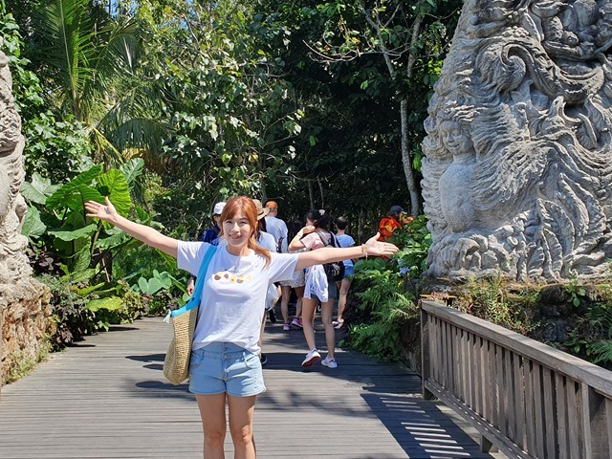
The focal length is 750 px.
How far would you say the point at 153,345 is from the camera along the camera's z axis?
956 cm

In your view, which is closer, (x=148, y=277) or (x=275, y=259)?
(x=275, y=259)

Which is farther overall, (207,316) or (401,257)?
(401,257)

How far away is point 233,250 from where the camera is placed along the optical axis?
147 inches

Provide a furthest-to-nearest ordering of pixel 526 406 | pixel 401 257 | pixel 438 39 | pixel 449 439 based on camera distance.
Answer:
pixel 438 39
pixel 401 257
pixel 449 439
pixel 526 406

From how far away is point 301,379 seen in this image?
747cm

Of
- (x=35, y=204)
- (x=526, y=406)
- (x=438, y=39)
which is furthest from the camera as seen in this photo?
(x=438, y=39)

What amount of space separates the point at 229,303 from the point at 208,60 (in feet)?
38.5

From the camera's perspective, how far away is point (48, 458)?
497 cm

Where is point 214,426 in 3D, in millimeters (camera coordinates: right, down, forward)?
(-444, 951, 3670)

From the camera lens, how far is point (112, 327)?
1114cm

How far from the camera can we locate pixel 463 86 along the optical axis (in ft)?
23.5

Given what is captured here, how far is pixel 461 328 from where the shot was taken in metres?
5.74

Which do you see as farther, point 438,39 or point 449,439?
point 438,39

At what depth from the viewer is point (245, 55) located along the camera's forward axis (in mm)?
15588

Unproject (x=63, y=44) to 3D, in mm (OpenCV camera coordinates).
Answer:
(-4819, -3675, 14408)

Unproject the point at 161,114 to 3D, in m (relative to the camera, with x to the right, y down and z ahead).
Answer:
(-3.03, -2.41, 15.41)

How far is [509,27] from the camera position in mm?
7252

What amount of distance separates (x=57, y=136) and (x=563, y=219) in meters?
8.67

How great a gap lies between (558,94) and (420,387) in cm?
305

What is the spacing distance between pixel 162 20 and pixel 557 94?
41.4ft

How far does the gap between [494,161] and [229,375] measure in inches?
165

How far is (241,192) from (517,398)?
34.9 ft
